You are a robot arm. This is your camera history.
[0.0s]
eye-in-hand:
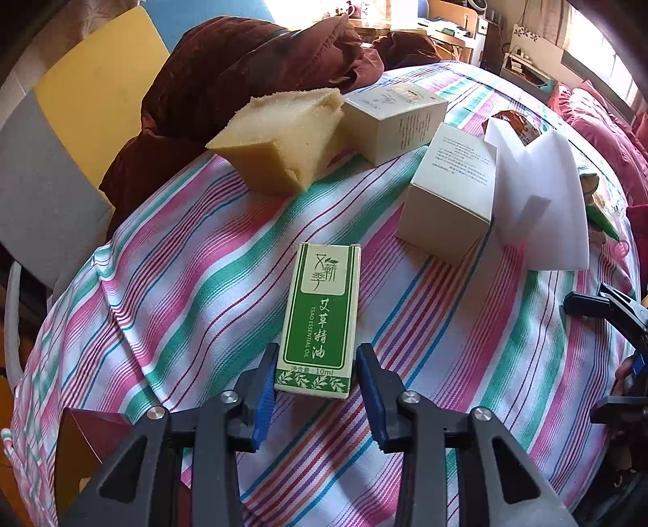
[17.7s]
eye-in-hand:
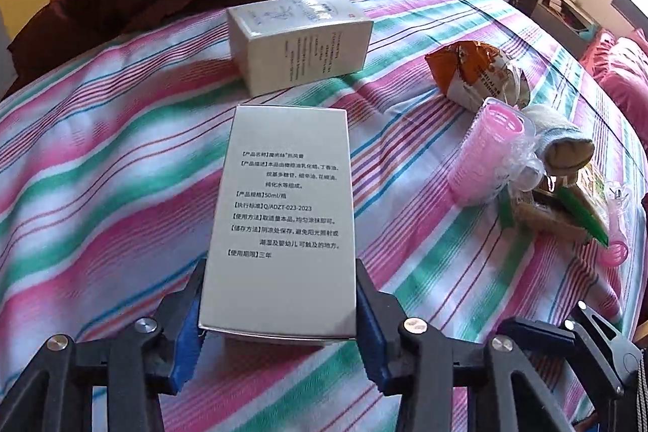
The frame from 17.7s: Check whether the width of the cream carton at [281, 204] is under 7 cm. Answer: Yes
